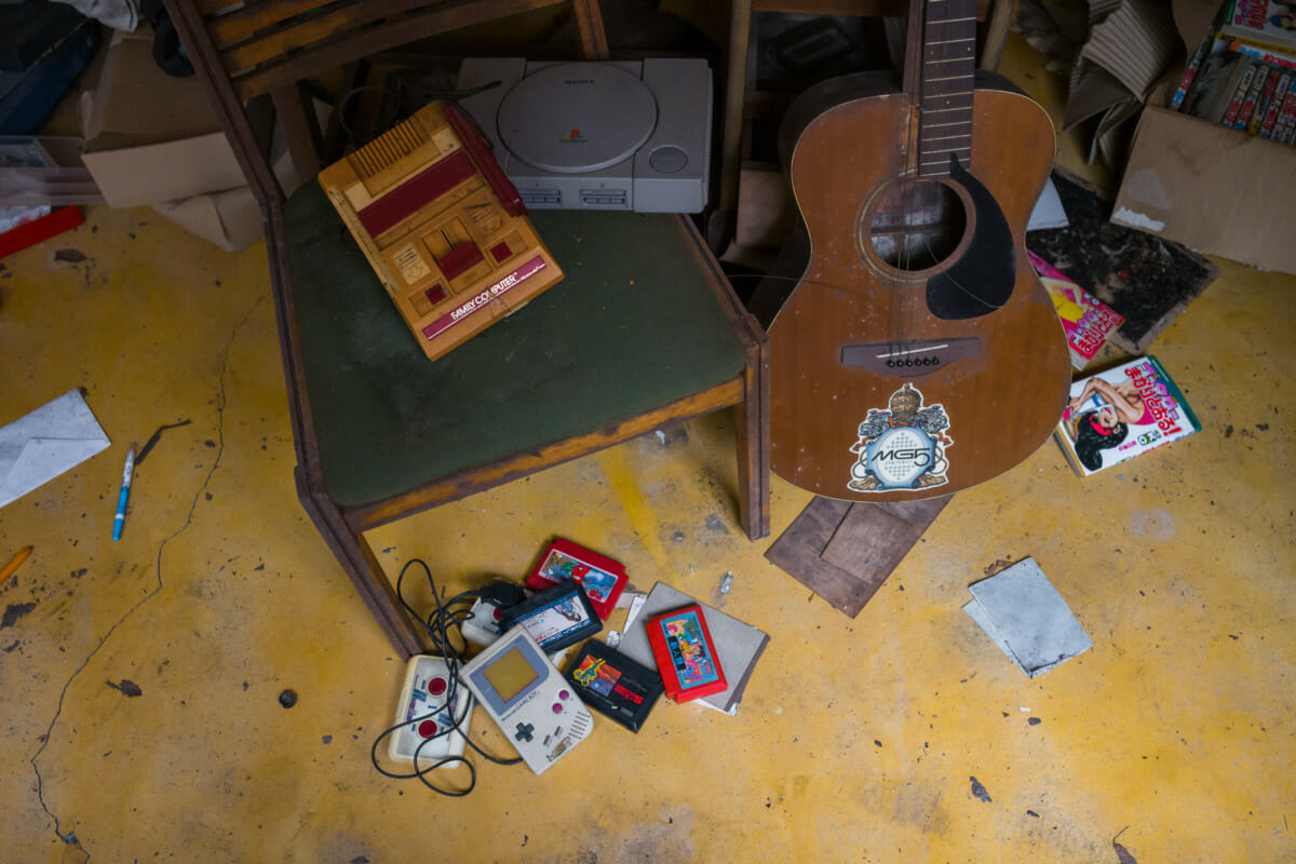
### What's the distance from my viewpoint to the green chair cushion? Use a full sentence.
The green chair cushion has a depth from the camera of 1.09 meters.

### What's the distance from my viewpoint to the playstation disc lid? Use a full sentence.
The playstation disc lid has a depth from the camera of 1.18 meters.

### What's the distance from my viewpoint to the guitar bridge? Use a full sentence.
The guitar bridge has a depth from the camera of 1.31 meters.

